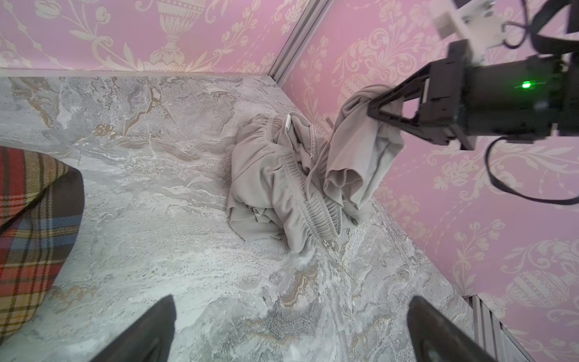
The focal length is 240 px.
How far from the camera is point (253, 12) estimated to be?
1.566 feet

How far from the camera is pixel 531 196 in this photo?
475 mm

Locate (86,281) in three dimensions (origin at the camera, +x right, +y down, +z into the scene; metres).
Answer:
(-0.174, 0.080, 0.215)

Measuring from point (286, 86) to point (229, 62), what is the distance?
0.204 meters

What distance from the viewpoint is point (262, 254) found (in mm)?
326

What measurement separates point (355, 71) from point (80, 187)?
56.9 centimetres

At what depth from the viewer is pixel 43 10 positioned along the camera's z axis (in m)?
0.274

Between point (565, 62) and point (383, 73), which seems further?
point (383, 73)

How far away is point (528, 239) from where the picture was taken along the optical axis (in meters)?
0.497

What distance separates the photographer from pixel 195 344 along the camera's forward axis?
23.2 centimetres

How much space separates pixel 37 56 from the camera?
0.990 ft

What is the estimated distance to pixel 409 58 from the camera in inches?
20.35

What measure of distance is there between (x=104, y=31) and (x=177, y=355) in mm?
386

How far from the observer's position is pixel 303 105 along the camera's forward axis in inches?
27.17

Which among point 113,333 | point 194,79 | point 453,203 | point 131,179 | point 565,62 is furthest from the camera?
point 453,203

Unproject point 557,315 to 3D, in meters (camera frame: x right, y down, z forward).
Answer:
(0.557, 0.260, 0.510)

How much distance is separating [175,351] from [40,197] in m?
0.160

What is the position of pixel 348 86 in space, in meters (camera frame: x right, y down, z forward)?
(0.149, -0.224, 0.606)

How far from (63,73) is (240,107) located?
26.0 cm

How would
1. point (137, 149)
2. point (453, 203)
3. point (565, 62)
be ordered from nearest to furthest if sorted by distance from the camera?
point (565, 62) < point (137, 149) < point (453, 203)

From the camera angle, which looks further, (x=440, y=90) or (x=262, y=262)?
(x=262, y=262)

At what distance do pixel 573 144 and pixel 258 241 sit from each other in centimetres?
56.8

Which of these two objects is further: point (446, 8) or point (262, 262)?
point (262, 262)
